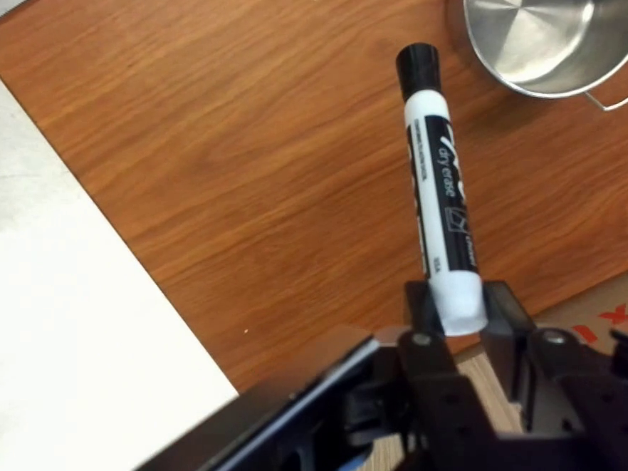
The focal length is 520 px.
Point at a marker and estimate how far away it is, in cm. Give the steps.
Location: (425, 167)
Opposite edges: (415, 194), (463, 185)
Span in the image = sqrt((463 - 415)**2 + (194 - 185)**2) = 49 px
Physical span ~ 1.6 cm
Distance from the camera = focal length * physical span / span in the image = 520 * 1.6 / 49 = 17.0 cm
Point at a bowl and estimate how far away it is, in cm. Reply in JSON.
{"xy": [611, 60], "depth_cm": 28.4}
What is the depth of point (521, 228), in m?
0.367
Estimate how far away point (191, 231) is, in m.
0.356
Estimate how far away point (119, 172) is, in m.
0.341
